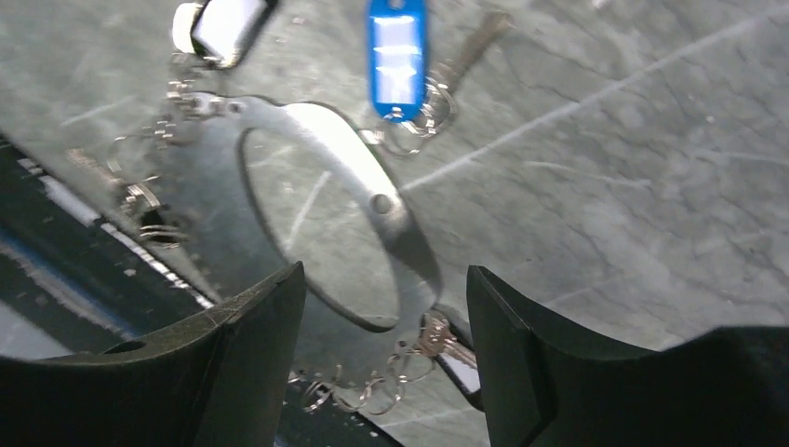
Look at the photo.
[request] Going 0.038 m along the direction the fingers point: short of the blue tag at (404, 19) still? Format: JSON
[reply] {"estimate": true}
